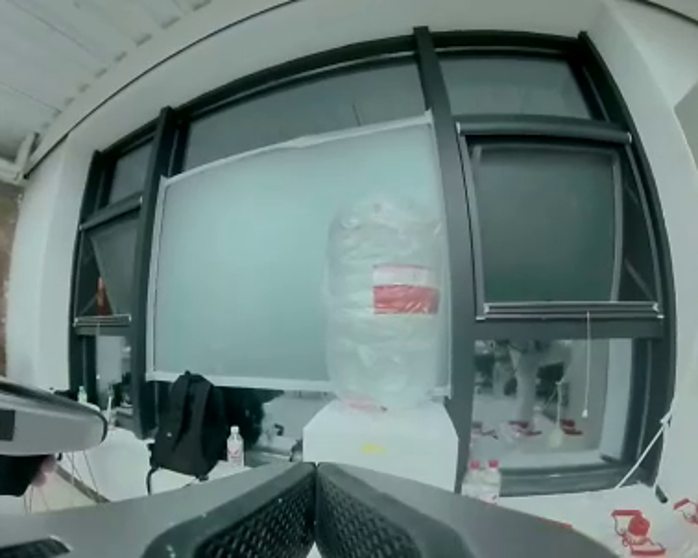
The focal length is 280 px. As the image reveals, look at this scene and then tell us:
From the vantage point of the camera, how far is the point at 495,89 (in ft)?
4.139

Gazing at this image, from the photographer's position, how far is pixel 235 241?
1.380 meters

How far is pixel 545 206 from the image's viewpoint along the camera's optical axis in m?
1.095

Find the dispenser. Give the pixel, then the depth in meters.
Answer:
(379, 442), 0.465 meters

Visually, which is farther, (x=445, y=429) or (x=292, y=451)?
(x=292, y=451)

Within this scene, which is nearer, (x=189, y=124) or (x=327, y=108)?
(x=327, y=108)

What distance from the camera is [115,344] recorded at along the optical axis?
157.4 cm

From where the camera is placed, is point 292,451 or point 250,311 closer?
point 292,451

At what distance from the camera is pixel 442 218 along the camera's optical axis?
1.148m

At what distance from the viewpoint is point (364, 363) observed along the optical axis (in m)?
0.534

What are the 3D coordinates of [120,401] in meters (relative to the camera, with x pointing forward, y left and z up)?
(1.438, 1.580, -0.809)

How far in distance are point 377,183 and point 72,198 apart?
2447mm

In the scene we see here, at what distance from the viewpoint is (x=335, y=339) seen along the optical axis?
586 mm

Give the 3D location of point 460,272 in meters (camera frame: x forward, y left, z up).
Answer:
(1.031, -0.417, 0.031)

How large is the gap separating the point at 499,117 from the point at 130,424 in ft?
8.595

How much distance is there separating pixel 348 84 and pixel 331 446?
1.728m

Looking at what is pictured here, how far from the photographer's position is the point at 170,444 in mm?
994

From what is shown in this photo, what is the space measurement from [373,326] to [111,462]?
1.559 meters
